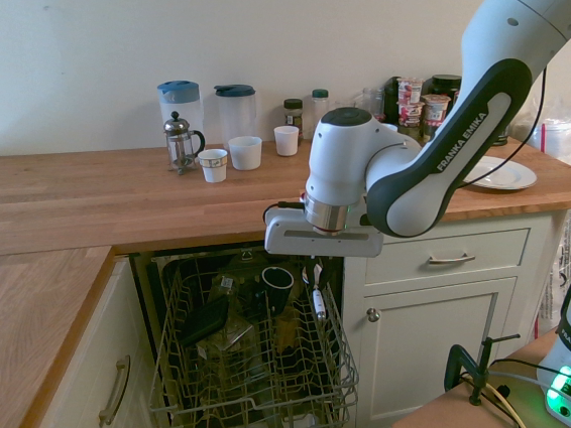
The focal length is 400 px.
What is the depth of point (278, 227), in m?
0.65
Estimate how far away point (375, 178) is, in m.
0.54
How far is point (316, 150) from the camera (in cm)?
57.9
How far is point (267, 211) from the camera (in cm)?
65.3
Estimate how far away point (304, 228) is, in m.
0.66
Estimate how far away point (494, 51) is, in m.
0.46
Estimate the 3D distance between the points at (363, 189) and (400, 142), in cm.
9.1
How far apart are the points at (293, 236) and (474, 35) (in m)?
0.39
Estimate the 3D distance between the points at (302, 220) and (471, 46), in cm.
34.4
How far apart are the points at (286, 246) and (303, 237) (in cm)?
3.4
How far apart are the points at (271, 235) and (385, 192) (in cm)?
23.1
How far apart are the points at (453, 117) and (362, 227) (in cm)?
23.9
